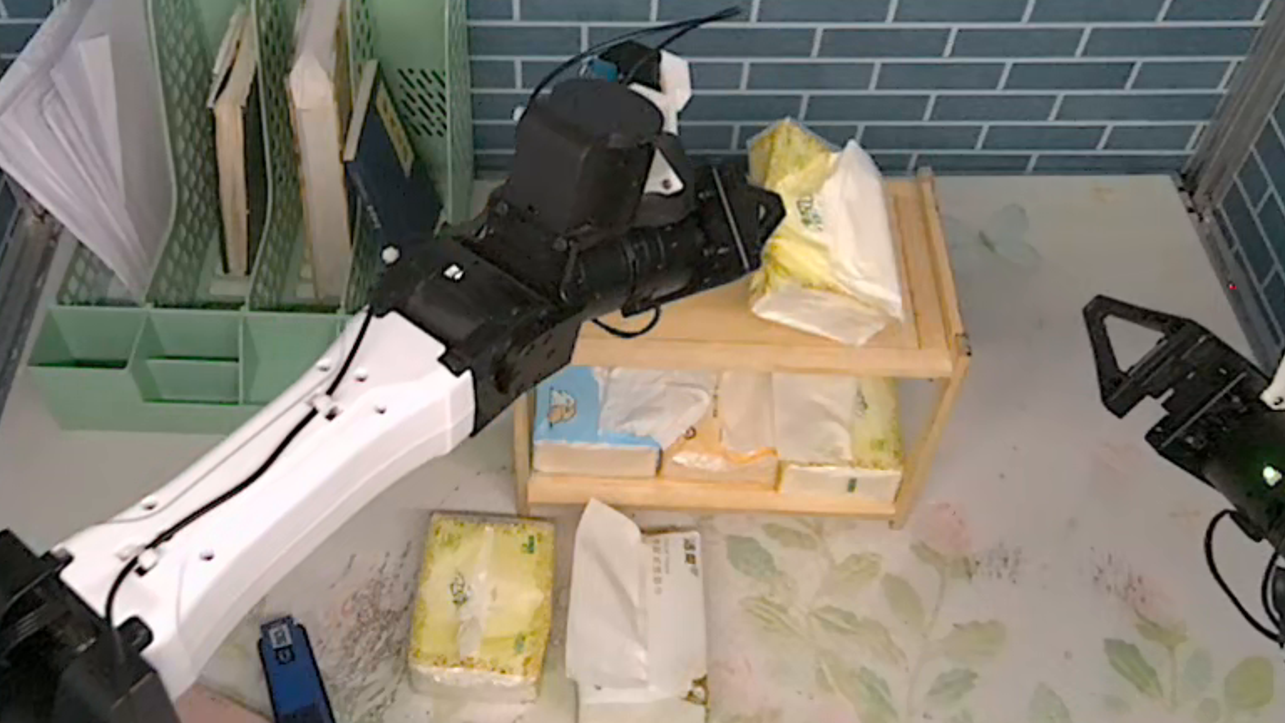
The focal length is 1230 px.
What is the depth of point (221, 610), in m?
0.48
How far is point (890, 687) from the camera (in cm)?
91.3
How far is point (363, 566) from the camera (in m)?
0.97
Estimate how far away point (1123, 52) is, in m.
1.17
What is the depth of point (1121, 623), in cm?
94.9
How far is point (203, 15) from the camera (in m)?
1.10
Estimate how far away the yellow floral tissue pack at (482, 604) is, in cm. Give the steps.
Endpoints: (482, 509), (482, 700)
Real size: about 14.1 cm
Size in the image = 700 - 509 = 191 px
Distance = focal length * real size / size in the image = 1230 * 14.1 / 191 = 90.8 cm
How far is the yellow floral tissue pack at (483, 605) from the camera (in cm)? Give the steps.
Endpoints: (407, 605), (559, 605)
Real size: about 11.2 cm
Size in the image = 559 - 407 = 152 px
Distance = focal length * real size / size in the image = 1230 * 11.2 / 152 = 90.6 cm
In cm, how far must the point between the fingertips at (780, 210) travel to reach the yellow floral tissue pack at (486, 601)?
37.1
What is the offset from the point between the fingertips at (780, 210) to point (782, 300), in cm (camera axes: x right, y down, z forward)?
-0.2, 5.6, -2.1
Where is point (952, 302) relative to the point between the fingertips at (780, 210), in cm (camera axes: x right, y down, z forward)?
13.4, 5.8, 9.2
